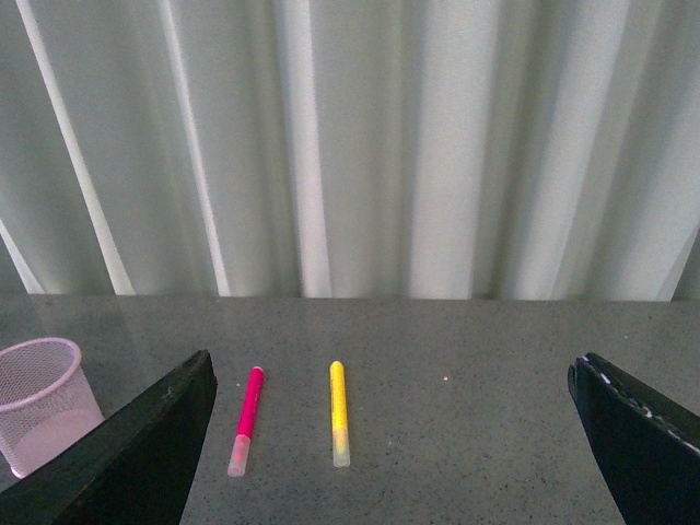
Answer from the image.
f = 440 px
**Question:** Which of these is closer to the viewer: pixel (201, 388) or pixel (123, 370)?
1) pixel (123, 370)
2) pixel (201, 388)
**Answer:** 2

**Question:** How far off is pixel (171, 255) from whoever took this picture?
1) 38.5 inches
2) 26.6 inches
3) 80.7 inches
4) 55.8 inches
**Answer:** 2

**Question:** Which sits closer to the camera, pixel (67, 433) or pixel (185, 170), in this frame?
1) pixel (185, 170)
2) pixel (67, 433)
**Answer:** 2

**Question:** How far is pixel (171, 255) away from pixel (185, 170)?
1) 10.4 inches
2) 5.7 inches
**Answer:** 2

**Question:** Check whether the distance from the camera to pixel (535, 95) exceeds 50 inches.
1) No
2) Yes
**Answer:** 1

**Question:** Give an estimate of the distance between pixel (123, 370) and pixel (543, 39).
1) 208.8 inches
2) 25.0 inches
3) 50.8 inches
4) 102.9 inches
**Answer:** 2

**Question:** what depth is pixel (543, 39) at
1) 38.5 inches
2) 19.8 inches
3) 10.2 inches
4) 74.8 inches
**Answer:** 2

